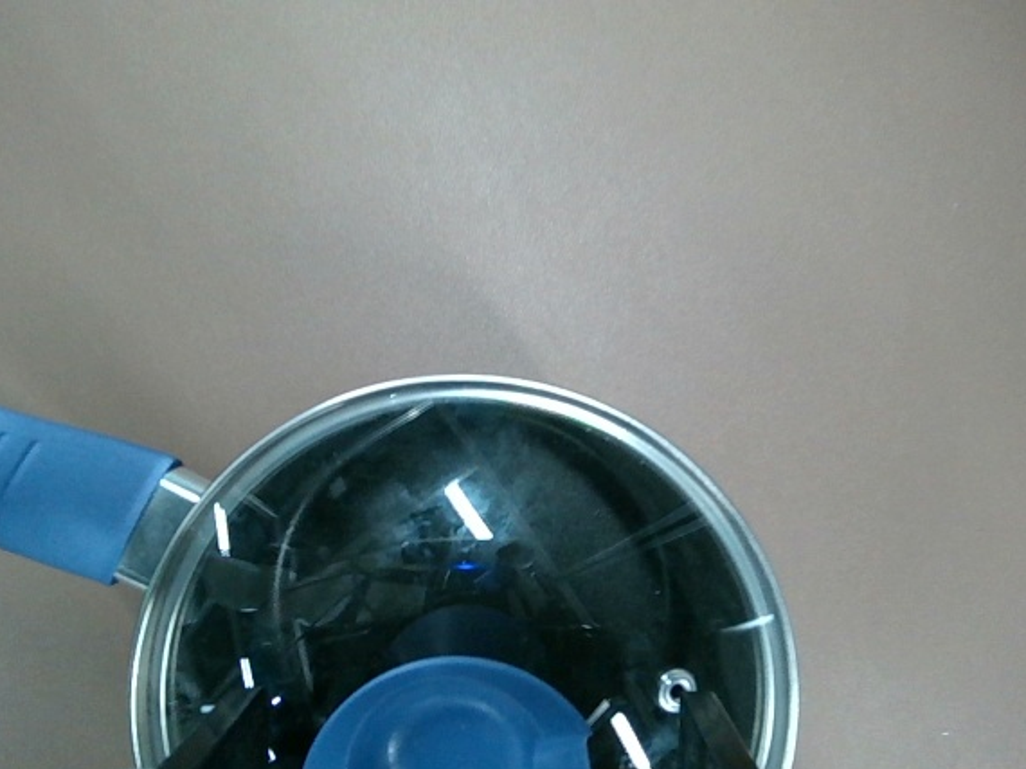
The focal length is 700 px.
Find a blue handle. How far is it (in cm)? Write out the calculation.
Location: (53, 494)
Opposite edges: (17, 553), (59, 424)
Apparent span = sqrt((59 - 17)**2 + (553 - 424)**2) = 136 px
Actual span ~ 3.5 cm
Depth = focal length * actual span / apparent span = 700 * 3.5 / 136 = 18.0 cm
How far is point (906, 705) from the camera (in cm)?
27.0
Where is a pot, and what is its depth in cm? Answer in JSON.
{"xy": [504, 523], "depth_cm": 20.5}
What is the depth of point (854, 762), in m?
0.27
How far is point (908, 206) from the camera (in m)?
0.26
